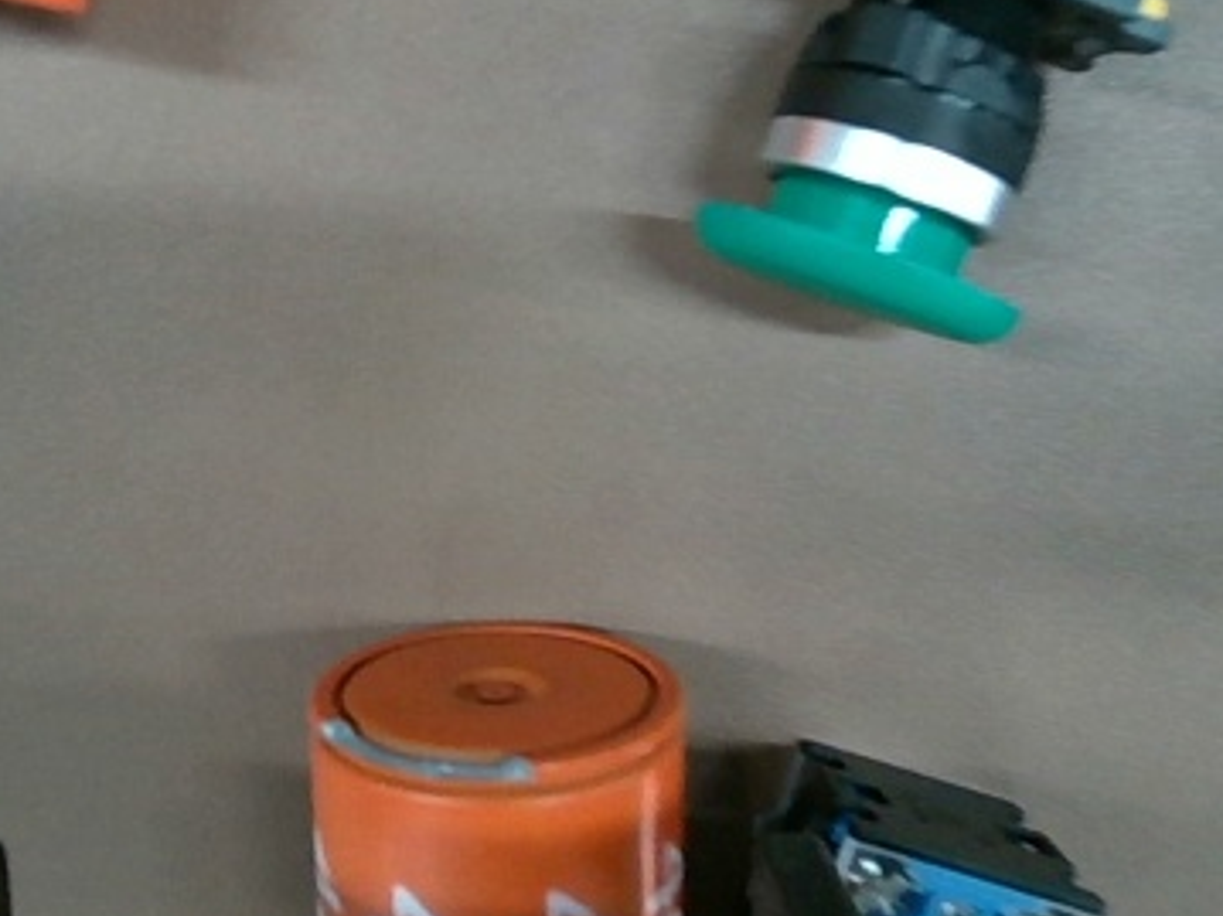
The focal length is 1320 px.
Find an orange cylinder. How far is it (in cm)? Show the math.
Location: (499, 907)
Opposite edges: (318, 900), (683, 900)
Apparent size = 683 - 318 = 365 px
Real size ≈ 4.2 cm
Depth = focal length · real size / apparent size = 1320 · 4.2 / 365 = 15.2 cm
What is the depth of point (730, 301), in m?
0.174
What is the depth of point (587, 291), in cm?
17.4
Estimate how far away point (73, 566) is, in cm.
18.3
